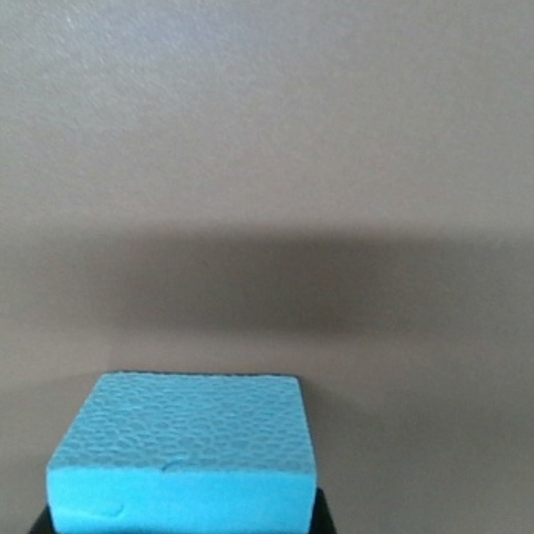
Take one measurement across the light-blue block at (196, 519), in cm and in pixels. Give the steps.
True size ≈ 5.7 cm
Edges: (54, 519), (309, 519)
Size in the image = 309 - 54 = 255 px
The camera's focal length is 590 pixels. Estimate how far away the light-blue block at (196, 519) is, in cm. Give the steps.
Depth = focal length * true size / size in the image = 590 * 5.7 / 255 = 13.2 cm
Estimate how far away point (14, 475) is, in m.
0.194
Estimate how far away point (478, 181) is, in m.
0.169
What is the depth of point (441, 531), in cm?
19.9
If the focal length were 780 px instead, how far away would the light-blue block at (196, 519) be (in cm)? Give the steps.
Depth = focal length * true size / size in the image = 780 * 5.7 / 255 = 17.4 cm
